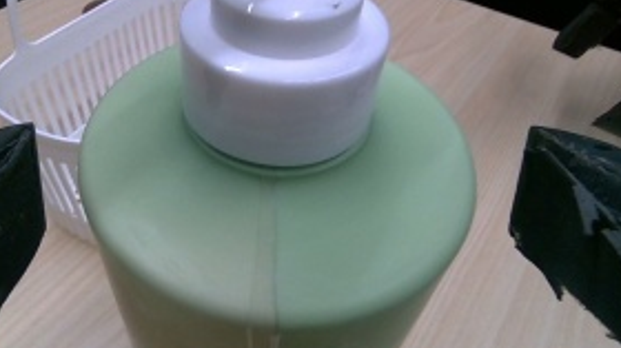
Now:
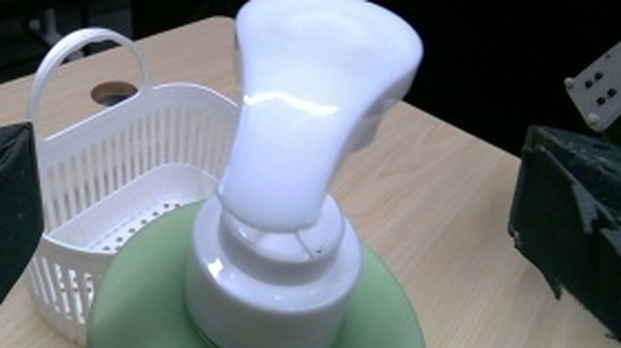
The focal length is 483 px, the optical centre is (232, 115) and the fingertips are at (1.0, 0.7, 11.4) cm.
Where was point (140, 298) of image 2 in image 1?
[139, 133]
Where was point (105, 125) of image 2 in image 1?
[97, 24]
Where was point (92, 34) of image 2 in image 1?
out of view
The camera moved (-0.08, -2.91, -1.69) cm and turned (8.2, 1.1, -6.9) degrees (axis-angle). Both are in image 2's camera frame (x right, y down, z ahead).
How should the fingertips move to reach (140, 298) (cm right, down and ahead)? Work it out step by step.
In image 1: (139, 133)
Lens distortion: small
With the camera's turn undone = (139, 133) rotated by (-8.2, -1.1, 6.9) degrees = (122, 191)
Shift in y = 191 - 298 = -107 px
Pixels from centre = 191 - 115 = 76 px
Depth = (focal length * move down - pixels from centre * move ahead) / shift = (483 * (-2.91) - 76 * (-1.69)) / (-107) = (-1405.53 - (-128.44)) / (-107) = -1277.09 / (-107) = 11.9 cm
Right of the camera = (x - centre x) * depth / focal length = (140 - 232) * 11.9 / 483 = -2.3 cm
Down from the camera = (y - centre y) * depth / focal length = (298 - 115) * 11.9 / 483 = 4.5 cm
From the fingertips = (right, down, depth) - fingertips = (-2.3, 4.5, 11.9) - (1.0, 0.7, 11.4) = (-3.3, 3.8, 0.5) cm
Between the fingers? no
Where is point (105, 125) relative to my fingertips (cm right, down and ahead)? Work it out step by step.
In image 1: (97, 24)
Lens distortion: small
With the camera's turn undone = (97, 24) rotated by (-8.2, -1.1, 6.9) degrees = (97, 78)
Shift in y = 78 - 125 = -47 px
Pixels from centre = 78 - 115 = -37 px
Depth = (focal length * move down - pixels from centre * move ahead) / shift = (483 * (-2.91) - (-37) * (-1.69)) / (-47) = (-1405.53 - 62.53) / (-47) = -1468.06 / (-47) = 31.2 cm
Right of the camera = (x - centre x) * depth / focal length = (105 - 232) * 31.2 / 483 = -8.2 cm
Down from the camera = (y - centre y) * depth / focal length = (125 - 115) * 31.2 / 483 = 0.6 cm
From the fingertips = (right, down, depth) - fingertips = (-8.2, 0.6, 31.2) - (1.0, 0.7, 11.4) = (-9.2, -0.1, 19.8) cm
Between the fingers? no
